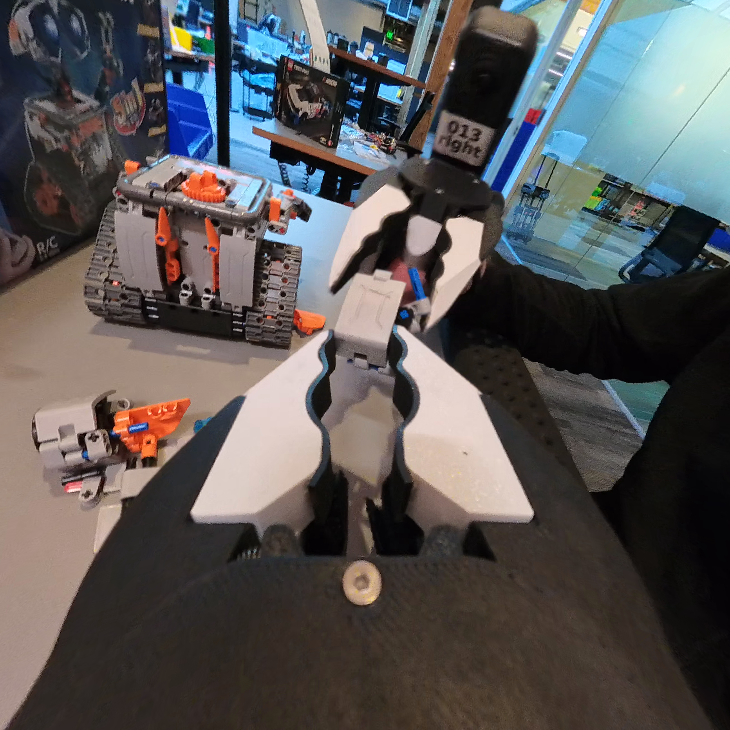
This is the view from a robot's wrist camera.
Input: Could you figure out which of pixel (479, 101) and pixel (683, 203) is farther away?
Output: pixel (683, 203)
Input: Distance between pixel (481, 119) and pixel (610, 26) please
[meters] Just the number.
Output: 4.568
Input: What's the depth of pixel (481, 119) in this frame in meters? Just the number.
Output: 0.208
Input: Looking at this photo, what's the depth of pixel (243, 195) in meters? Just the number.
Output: 0.237
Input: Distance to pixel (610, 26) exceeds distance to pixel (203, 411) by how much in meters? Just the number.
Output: 2.682
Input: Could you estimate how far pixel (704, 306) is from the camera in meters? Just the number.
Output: 0.315
